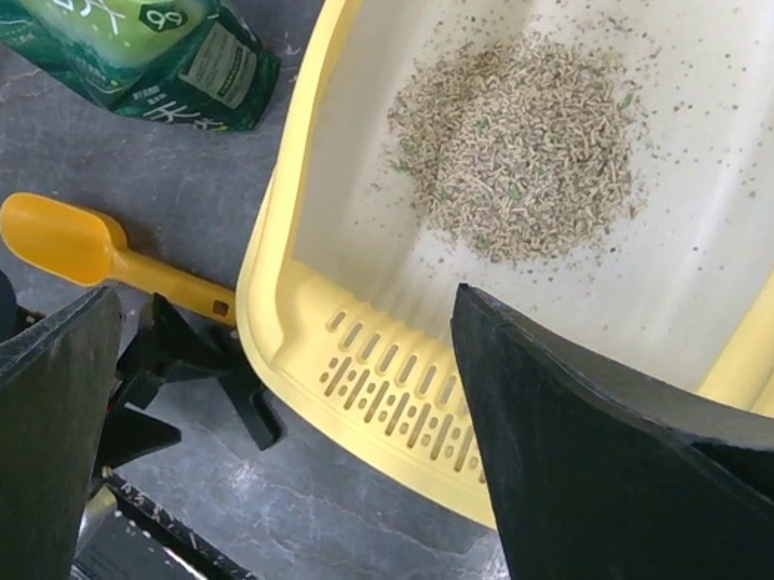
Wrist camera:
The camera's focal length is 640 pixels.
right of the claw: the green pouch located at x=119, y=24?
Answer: no
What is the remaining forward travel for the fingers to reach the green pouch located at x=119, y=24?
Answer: Around 23.3 centimeters to go.
